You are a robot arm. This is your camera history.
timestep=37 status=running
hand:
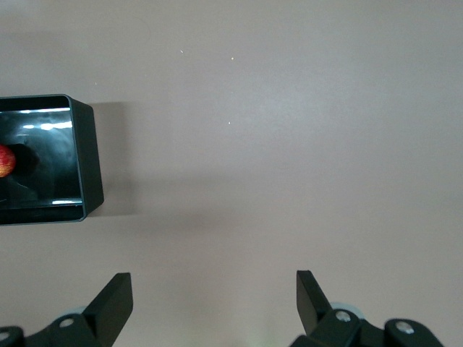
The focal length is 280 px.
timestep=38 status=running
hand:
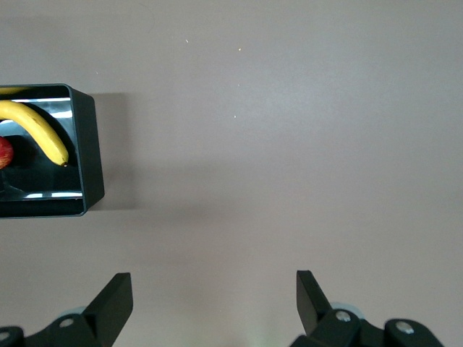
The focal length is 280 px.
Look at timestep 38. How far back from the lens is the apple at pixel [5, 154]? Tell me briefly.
Approximately 55.2 centimetres.
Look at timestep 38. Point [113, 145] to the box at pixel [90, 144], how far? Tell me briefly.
roughly 5.2 centimetres
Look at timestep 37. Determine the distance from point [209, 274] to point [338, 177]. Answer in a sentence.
I'd say 36.9 centimetres.
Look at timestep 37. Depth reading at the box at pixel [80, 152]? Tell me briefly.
52.9 centimetres.
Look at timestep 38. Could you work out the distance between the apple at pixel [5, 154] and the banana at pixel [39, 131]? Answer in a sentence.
My estimate is 9.2 centimetres.
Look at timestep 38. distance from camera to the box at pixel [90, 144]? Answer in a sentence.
The camera is 55.4 centimetres from the box at pixel [90, 144].
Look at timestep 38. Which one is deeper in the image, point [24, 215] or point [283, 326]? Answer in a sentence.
Point [283, 326] is farther.
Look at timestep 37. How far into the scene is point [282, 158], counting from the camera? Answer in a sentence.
It's 61.3 centimetres away.
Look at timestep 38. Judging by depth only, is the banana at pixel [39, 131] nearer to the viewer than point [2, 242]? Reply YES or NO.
YES
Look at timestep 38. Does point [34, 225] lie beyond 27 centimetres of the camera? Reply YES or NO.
YES
